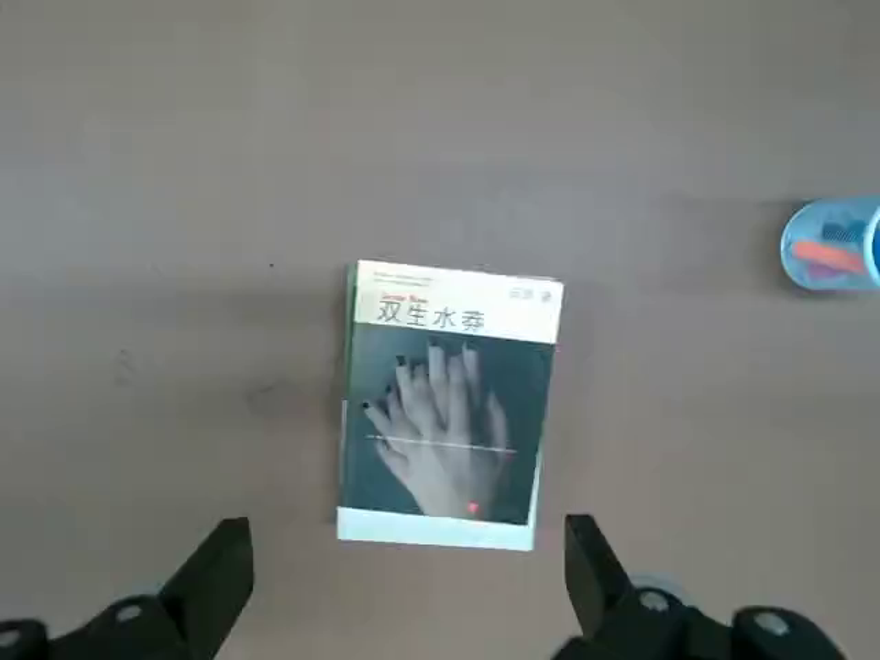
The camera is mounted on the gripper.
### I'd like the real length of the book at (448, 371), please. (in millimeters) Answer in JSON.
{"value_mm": 243}

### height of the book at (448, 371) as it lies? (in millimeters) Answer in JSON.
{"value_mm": 60}

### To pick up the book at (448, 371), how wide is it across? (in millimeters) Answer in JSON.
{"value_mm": 165}

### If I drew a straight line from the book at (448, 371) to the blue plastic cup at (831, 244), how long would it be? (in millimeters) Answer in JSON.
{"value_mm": 340}

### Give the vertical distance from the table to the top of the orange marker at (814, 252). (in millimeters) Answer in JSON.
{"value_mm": 75}

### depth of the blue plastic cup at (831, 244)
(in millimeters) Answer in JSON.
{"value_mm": 445}

